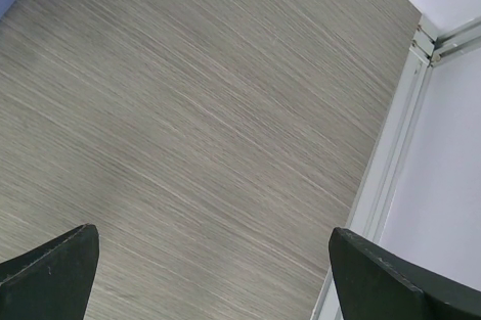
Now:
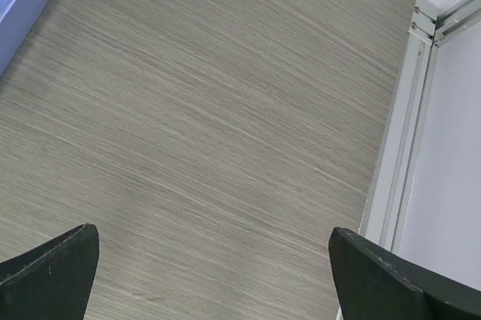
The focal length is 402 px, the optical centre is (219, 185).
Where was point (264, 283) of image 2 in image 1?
[240, 289]
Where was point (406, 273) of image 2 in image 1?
on the gripper
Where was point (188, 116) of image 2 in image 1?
[183, 107]
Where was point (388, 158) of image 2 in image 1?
[374, 174]
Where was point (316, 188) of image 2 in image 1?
[302, 197]
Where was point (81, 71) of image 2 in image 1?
[74, 45]
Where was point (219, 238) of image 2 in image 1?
[200, 239]
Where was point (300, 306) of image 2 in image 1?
[273, 314]
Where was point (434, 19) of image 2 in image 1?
[433, 40]
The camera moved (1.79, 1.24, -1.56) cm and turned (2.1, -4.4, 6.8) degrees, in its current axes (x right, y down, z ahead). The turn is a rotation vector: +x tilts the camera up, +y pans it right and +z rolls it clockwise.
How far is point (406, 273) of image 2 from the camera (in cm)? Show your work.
In image 1: it moves with the camera, so can't triangulate
Estimated depth: about 9.6 cm
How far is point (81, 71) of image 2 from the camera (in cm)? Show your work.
In image 1: (74, 45)
Lens distortion: small
With the camera's turn undone = (74, 45) rotated by (-2.1, 4.4, -6.8) degrees = (95, 80)
Parallax in x = 95 - 81 = 14 px
Pixels from centre = 95 - 219 = -124 px
Depth = (focal length * move right - pixels from centre * move ahead) / parallax = (402 * 1.79 - (-124) * (-1.56)) / 14 = (719.58 - 193.44) / 14 = 526.14 / 14 = 37.6 cm
